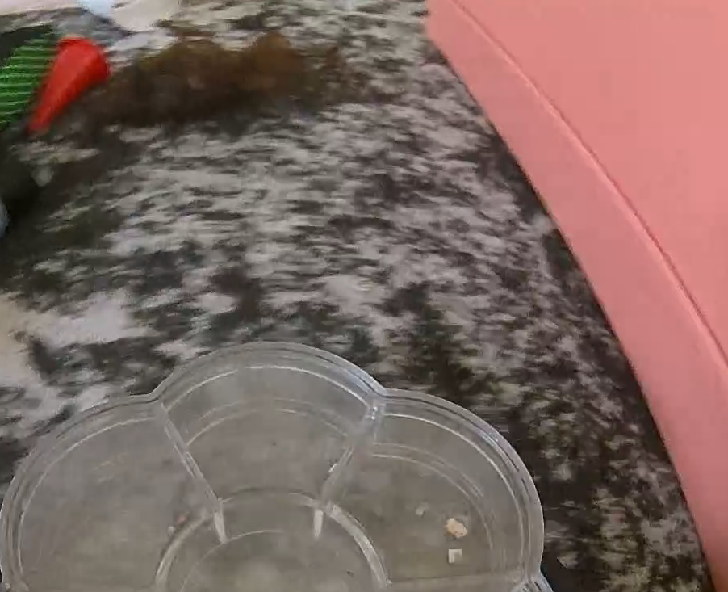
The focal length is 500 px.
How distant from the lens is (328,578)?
83mm

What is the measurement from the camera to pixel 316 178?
174mm

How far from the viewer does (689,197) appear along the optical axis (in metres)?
0.111

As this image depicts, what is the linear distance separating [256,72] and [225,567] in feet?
0.629

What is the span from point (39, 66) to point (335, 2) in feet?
0.626

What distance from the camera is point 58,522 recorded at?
0.267 feet

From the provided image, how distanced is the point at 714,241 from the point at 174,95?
190mm

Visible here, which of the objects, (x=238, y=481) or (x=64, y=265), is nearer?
(x=238, y=481)

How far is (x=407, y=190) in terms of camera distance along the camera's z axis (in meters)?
0.174

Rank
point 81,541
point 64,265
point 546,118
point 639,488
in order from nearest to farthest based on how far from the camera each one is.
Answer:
point 81,541 → point 639,488 → point 64,265 → point 546,118

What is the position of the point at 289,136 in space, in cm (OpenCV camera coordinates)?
(-2.6, -5.9, 19.5)

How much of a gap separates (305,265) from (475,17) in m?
0.158

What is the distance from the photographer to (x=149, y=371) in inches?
4.42

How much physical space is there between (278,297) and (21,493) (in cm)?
7.5

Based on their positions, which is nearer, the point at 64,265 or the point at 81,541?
the point at 81,541

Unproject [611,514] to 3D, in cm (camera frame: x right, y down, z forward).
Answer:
(5.4, 4.3, 10.0)

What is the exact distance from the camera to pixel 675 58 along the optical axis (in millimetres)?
109

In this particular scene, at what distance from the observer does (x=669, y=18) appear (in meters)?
0.108

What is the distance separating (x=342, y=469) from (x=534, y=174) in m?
0.133

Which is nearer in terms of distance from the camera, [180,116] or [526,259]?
[526,259]

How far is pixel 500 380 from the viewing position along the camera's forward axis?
122 millimetres

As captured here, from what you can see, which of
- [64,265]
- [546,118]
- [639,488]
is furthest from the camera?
[546,118]

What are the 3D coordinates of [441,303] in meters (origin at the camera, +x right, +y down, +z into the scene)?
(0.019, 0.002, 0.137)
